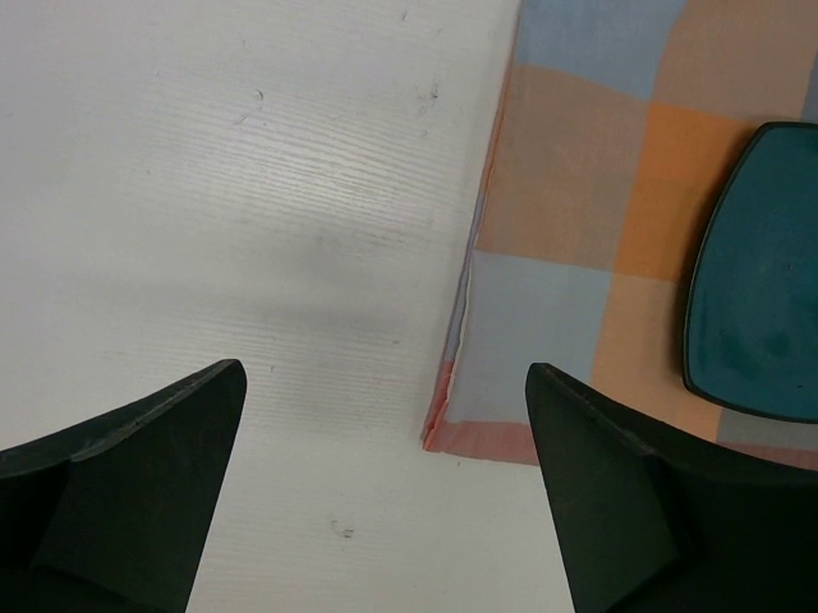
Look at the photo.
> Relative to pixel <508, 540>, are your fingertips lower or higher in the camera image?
higher
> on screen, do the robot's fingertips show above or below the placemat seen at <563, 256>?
below
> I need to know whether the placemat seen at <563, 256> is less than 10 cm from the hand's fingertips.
no
